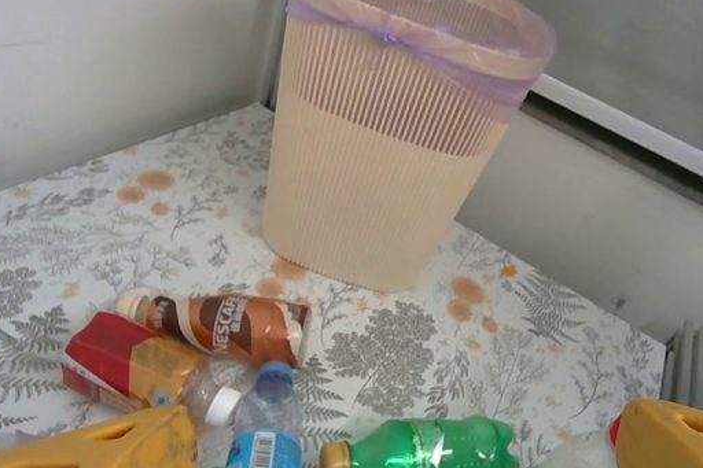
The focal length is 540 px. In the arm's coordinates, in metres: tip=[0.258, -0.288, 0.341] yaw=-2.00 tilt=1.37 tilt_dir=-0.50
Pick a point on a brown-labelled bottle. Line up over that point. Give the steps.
Brown-labelled bottle: at (229, 325)
Where the gripper would land: below the picture
Offset right in the picture ~ -0.065 m
Offset up in the picture ~ 0.257 m
Picture right, in the arm's axes = (cos(yaw), sin(yaw)) = (cos(-2.00), sin(-2.00)) = (-0.416, -0.909)
Picture up, in the arm's axes = (-sin(yaw), cos(yaw)) = (0.909, -0.416)
Move = offset right * picture right + offset up * picture up = -0.065 * (-0.416, -0.909) + 0.257 * (0.909, -0.416) = (0.261, -0.048) m
Target = tip + move = (0.258, -0.288) + (0.261, -0.048) = (0.519, -0.336) m
Distance to move = sqrt(0.261**2 + (-0.048)**2) = 0.265 m
Lined up before moving (within 0.02 m)? 0.265 >= 0.02, so no
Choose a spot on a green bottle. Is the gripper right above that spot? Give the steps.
Green bottle: at (422, 456)
Where the gripper would land: below the picture
Offset right in the picture ~ 0.101 m
Offset up in the picture ~ 0.166 m
Picture right, in the arm's axes = (cos(yaw), sin(yaw)) = (cos(-2.00), sin(-2.00)) = (-0.416, -0.909)
Picture up, in the arm's axes = (-sin(yaw), cos(yaw)) = (0.909, -0.416)
Move = offset right * picture right + offset up * picture up = 0.101 * (-0.416, -0.909) + 0.166 * (0.909, -0.416) = (0.109, -0.161) m
Target = tip + move = (0.258, -0.288) + (0.109, -0.161) = (0.367, -0.449) m
Distance to move = sqrt(0.109**2 + (-0.161)**2) = 0.194 m
Lined up (within 0.02 m)? 0.194 >= 0.02, so no
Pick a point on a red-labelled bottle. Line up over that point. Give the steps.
Red-labelled bottle: at (127, 367)
Where the gripper would land: below the picture
Offset right in the picture ~ -0.126 m
Offset up in the picture ~ 0.198 m
Picture right, in the arm's axes = (cos(yaw), sin(yaw)) = (cos(-2.00), sin(-2.00)) = (-0.416, -0.909)
Picture up, in the arm's axes = (-sin(yaw), cos(yaw)) = (0.909, -0.416)
Move = offset right * picture right + offset up * picture up = -0.126 * (-0.416, -0.909) + 0.198 * (0.909, -0.416) = (0.232, 0.032) m
Target = tip + move = (0.258, -0.288) + (0.232, 0.032) = (0.490, -0.256) m
Distance to move = sqrt(0.232**2 + 0.032**2) = 0.234 m
Lined up before moving (within 0.02 m)? 0.234 >= 0.02, so no
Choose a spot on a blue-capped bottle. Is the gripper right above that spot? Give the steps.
Blue-capped bottle: at (264, 456)
Where the gripper would land: below the picture
Offset right in the picture ~ -0.015 m
Offset up in the picture ~ 0.137 m
Picture right, in the arm's axes = (cos(yaw), sin(yaw)) = (cos(-2.00), sin(-2.00)) = (-0.416, -0.909)
Picture up, in the arm's axes = (-sin(yaw), cos(yaw)) = (0.909, -0.416)
Move = offset right * picture right + offset up * picture up = -0.015 * (-0.416, -0.909) + 0.137 * (0.909, -0.416) = (0.131, -0.043) m
Target = tip + move = (0.258, -0.288) + (0.131, -0.043) = (0.389, -0.331) m
Distance to move = sqrt(0.131**2 + (-0.043)**2) = 0.138 m
Lined up (within 0.02 m)? 0.138 >= 0.02, so no
